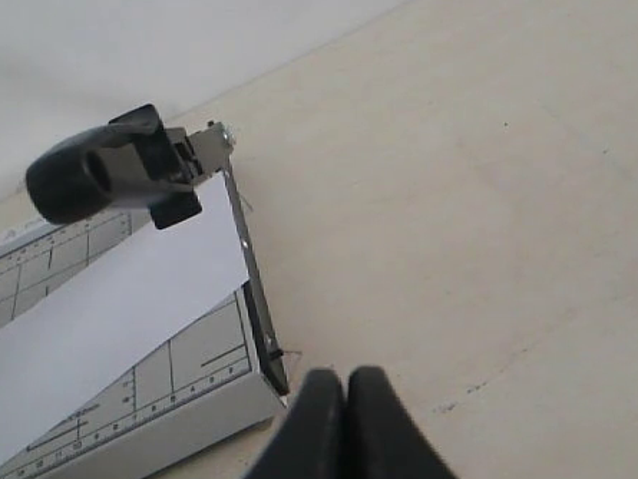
**Question:** Please tell me the depth of point (337, 152) as seen from the camera. Answer in cm. Number only.
**Answer:** 48.8

**Question:** Find the distance between point (178, 353) and point (546, 385). Answer in cm. Number only.
**Answer:** 17.6

**Question:** depth from camera for point (363, 60)
Answer in cm. Number only.
**Answer:** 56.5

**Question:** please estimate depth for point (237, 108)
Answer in cm. Number only.
**Answer:** 59.3

**Question:** Of point (508, 26) and point (178, 353), which sits deeper in the scene?
**Answer:** point (508, 26)

**Question:** Which of point (546, 385) or point (554, 13) is the shorter distance from the camera?
**Answer:** point (546, 385)

